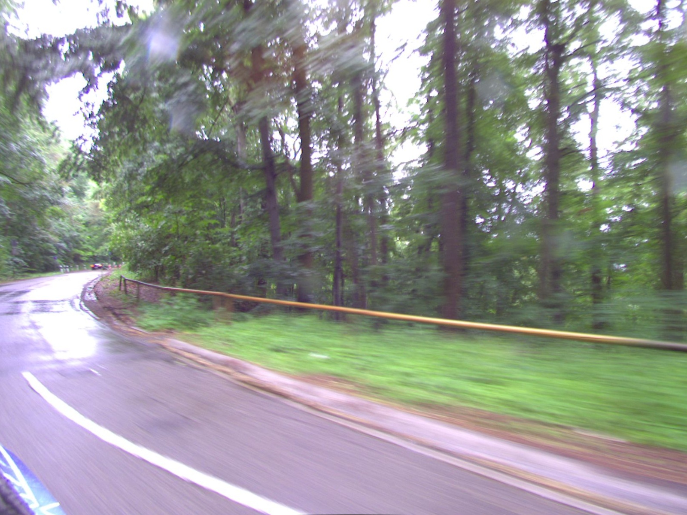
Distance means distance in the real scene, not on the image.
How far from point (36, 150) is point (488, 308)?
4257 centimetres

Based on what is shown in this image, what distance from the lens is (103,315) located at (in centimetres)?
1347

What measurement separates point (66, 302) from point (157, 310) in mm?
6517

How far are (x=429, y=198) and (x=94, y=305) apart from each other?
617 inches

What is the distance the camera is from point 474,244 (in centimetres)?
1759

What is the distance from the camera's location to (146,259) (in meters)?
28.2

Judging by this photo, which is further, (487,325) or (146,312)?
(487,325)

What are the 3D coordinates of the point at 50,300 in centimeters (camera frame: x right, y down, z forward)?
(-1145, 164, 1711)

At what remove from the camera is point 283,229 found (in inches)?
1002

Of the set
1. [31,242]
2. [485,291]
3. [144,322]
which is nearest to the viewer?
[144,322]

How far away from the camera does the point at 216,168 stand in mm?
21776

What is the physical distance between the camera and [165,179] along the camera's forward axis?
823 inches

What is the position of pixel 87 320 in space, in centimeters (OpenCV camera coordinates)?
(-707, 169, 1209)

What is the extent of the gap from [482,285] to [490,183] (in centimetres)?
697

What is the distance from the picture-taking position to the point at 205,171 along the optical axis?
2170cm

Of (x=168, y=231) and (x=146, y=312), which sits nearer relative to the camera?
(x=146, y=312)

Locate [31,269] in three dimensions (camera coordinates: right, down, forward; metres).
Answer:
(-38.49, 1.46, 54.00)

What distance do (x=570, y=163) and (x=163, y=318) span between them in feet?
70.3

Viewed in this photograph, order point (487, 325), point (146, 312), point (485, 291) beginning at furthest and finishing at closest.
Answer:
1. point (485, 291)
2. point (487, 325)
3. point (146, 312)

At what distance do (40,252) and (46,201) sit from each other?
2432cm

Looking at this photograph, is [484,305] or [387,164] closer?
[387,164]

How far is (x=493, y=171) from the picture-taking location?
845 inches

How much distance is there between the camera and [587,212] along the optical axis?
22316mm
